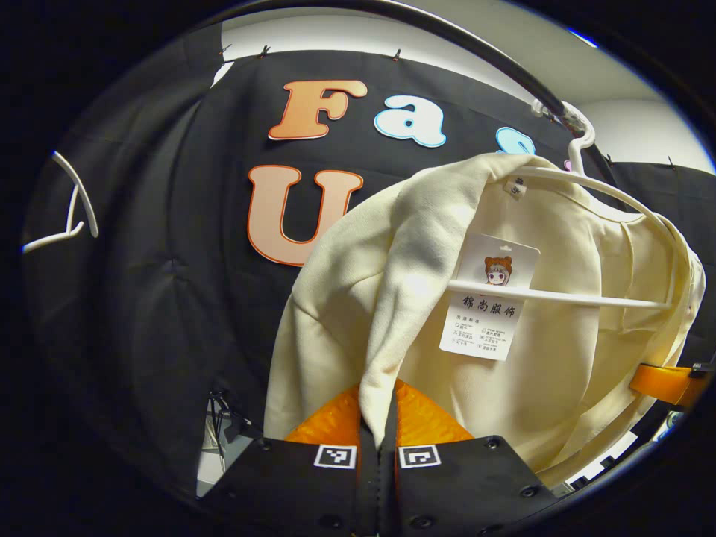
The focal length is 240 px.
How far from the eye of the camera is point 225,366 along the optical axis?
0.767m

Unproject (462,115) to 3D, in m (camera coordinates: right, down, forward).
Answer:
(0.363, -0.640, 0.639)

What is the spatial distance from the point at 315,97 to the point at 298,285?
32.89 inches

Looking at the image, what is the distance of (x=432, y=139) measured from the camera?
0.650 m

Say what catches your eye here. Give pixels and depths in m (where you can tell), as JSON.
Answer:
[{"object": "paper tag", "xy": [488, 302], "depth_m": 0.135}, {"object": "cream garment", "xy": [537, 373], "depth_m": 0.133}, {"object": "spare white hanger", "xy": [70, 216]}, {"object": "black rail", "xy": [479, 45]}]

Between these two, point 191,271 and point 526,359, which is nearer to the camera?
point 526,359

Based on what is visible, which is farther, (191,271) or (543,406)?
(191,271)

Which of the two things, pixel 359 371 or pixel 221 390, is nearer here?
pixel 359 371

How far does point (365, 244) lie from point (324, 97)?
32.70 inches

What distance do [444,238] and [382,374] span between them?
74 mm

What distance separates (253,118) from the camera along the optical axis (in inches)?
24.23

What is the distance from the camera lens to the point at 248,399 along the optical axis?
2.645 ft

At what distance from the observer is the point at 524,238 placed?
13.7 centimetres

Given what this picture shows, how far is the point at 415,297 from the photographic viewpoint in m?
0.097

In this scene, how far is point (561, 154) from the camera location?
658mm

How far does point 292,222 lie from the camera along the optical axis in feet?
2.227

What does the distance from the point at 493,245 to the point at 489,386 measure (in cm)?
12.2

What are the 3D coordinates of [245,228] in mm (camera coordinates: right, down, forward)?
(-366, -145, 699)
